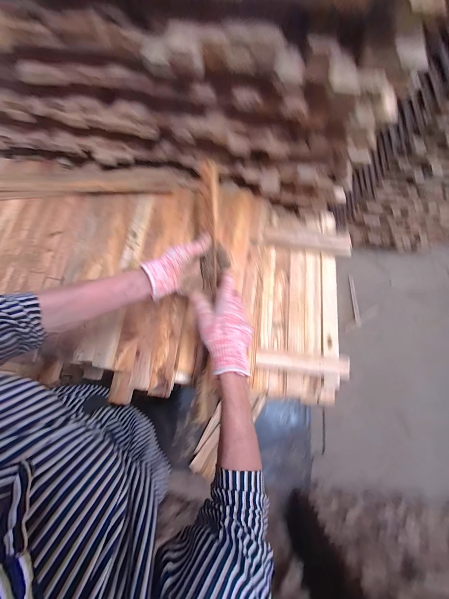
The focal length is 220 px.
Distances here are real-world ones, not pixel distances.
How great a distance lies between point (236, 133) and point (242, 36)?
0.135 metres

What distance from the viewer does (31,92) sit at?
0.467 metres

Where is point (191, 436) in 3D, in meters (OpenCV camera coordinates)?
(-0.169, 0.710, 1.159)

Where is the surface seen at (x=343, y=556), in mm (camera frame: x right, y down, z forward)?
(575, 1245, 1080)

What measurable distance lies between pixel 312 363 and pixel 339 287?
1.861 metres

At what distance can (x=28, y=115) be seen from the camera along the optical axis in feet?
1.649

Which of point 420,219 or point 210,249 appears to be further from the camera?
point 420,219

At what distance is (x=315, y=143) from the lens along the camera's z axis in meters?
0.466

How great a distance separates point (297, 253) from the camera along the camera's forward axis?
0.620m

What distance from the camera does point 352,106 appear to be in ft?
1.241

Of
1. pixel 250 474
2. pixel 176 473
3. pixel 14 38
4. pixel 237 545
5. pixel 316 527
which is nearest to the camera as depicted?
pixel 237 545

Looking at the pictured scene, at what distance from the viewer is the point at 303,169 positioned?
519 mm

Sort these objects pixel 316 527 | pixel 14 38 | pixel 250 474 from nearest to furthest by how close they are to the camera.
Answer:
1. pixel 250 474
2. pixel 14 38
3. pixel 316 527

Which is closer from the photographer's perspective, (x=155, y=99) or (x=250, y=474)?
(x=250, y=474)

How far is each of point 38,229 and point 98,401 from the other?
0.445 meters

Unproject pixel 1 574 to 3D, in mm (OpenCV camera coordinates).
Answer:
(-109, 135, 109)

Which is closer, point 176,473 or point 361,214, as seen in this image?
point 176,473

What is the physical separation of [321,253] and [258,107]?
0.372 m

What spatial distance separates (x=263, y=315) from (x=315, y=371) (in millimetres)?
173

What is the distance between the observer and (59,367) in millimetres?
486

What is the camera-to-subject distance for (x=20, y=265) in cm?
51.6

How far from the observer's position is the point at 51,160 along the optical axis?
2.062 ft

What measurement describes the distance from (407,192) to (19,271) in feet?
7.144
